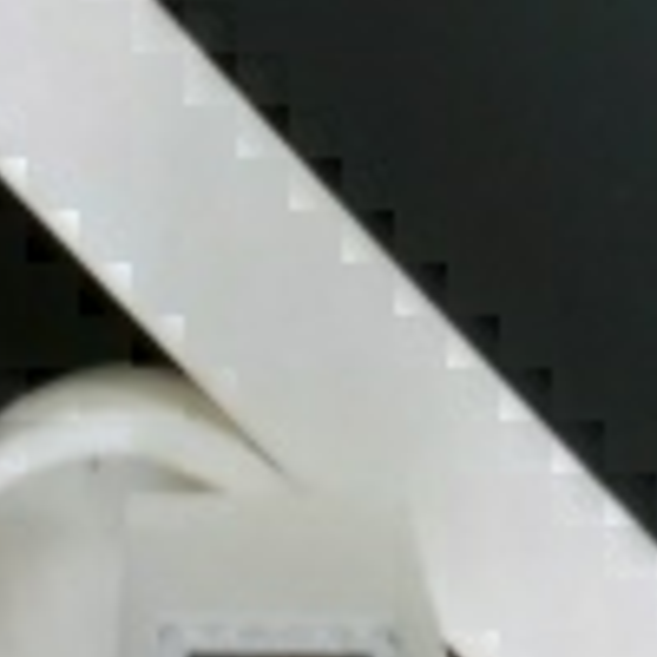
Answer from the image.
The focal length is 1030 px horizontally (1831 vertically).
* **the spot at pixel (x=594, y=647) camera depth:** 14.2 centimetres
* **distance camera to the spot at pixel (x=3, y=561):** 15.5 centimetres
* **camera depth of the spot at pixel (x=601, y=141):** 16.9 centimetres
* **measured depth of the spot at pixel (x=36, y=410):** 14.6 centimetres
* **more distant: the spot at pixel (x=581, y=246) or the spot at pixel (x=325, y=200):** The spot at pixel (x=581, y=246)
